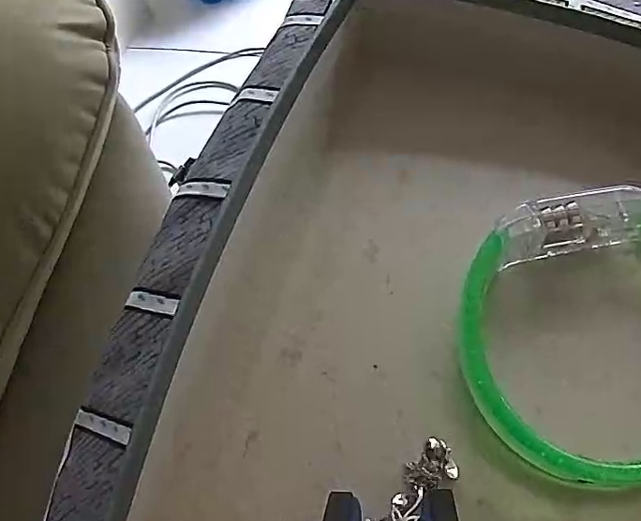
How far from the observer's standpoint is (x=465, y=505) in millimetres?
124

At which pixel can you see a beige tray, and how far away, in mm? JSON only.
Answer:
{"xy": [295, 245], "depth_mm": 160}

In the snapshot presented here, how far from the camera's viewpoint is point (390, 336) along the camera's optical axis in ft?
0.477

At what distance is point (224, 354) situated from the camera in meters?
0.140

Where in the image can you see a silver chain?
(411, 515)

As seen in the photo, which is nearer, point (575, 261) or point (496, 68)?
point (575, 261)

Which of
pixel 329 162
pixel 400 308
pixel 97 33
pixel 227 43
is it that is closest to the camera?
pixel 400 308

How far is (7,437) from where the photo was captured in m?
0.390

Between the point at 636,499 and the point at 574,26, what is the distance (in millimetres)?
131

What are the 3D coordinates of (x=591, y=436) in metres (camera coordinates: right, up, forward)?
(0.066, -0.041, 0.125)

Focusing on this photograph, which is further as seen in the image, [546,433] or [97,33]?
[97,33]

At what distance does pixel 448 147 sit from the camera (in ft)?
0.549

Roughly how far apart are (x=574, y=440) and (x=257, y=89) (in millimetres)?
152

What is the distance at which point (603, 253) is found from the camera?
5.69 inches

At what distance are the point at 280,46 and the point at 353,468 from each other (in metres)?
0.152

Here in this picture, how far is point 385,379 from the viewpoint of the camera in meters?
0.141

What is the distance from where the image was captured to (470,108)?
17.2 cm

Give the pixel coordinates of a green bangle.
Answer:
(608, 349)

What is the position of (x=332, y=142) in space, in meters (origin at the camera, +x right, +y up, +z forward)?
(0.003, 0.035, 0.171)

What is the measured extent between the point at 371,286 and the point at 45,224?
0.274 m
